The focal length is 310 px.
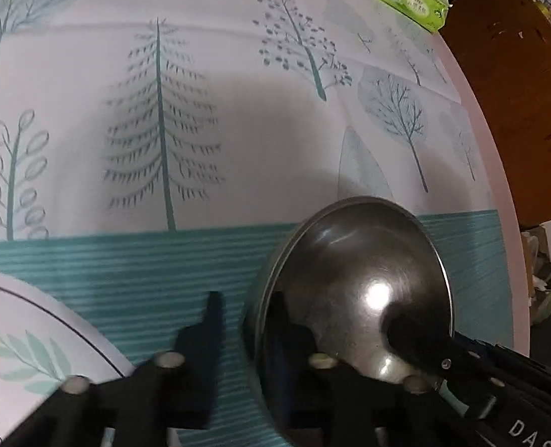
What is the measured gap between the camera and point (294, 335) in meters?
0.09

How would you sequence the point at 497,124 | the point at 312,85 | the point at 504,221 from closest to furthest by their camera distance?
1. the point at 312,85
2. the point at 504,221
3. the point at 497,124

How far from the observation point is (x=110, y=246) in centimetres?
12.5

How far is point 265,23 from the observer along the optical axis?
0.21 meters

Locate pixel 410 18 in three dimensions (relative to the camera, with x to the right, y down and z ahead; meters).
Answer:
(0.219, -0.312, 0.368)

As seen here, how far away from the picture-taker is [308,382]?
0.07 m

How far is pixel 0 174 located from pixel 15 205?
0.065ft

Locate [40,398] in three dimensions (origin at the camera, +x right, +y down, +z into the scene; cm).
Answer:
(-10.2, 8.0, 9.1)

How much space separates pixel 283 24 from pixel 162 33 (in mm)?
106

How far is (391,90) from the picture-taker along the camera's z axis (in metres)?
0.26

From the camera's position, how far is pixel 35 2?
0.409 feet

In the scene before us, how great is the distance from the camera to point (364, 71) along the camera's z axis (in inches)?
9.81

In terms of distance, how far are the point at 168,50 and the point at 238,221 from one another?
11.8cm

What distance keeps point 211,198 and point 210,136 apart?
3.6 cm

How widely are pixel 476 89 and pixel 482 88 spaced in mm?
44

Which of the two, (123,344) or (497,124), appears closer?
(123,344)

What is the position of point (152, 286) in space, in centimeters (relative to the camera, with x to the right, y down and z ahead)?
(-5.5, 2.9, 13.0)

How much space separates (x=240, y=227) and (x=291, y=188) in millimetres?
41

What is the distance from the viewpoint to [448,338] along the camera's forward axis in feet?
0.40

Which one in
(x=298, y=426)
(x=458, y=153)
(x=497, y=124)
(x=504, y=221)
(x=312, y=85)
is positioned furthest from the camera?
(x=497, y=124)

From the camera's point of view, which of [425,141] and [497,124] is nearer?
[425,141]

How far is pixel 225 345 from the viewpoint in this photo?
14.0 cm

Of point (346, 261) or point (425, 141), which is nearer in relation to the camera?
point (346, 261)
